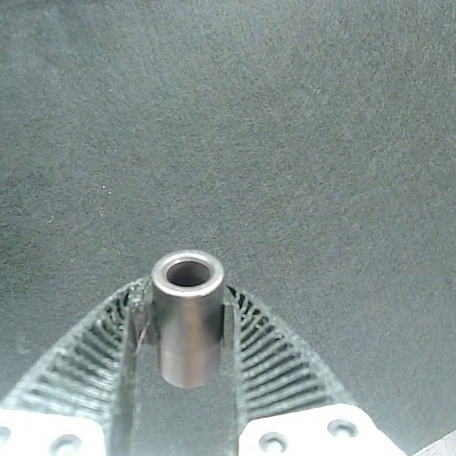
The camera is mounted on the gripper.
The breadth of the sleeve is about 2.0 centimeters.
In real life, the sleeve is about 4.1 centimeters long.
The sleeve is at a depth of 11.9 centimeters.
